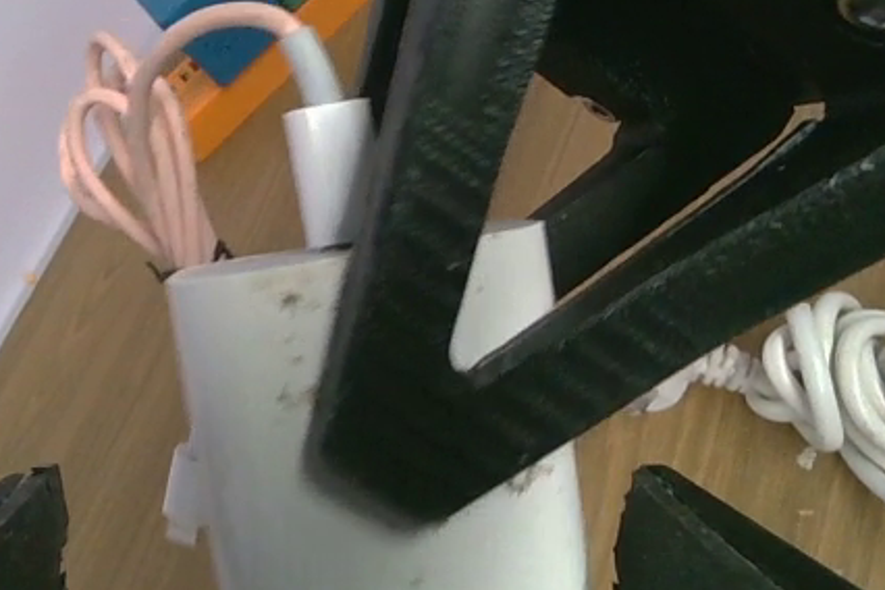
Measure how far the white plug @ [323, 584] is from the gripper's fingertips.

about 1.1 cm

